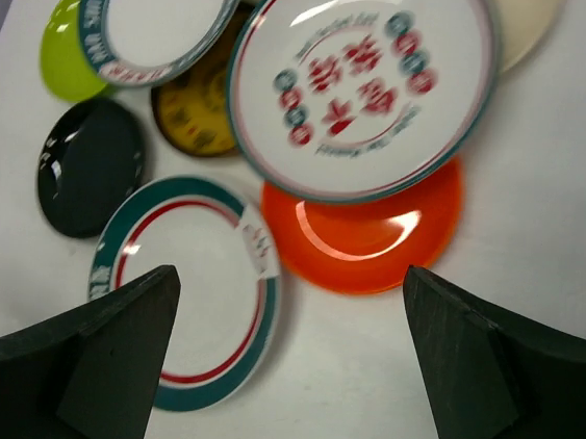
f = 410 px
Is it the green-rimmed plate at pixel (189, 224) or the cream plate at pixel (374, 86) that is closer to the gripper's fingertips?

The cream plate

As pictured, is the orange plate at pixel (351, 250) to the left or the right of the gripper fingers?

Right

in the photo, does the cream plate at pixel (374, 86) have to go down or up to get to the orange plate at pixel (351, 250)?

Down

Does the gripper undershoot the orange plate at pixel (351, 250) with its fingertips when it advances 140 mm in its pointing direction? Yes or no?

No

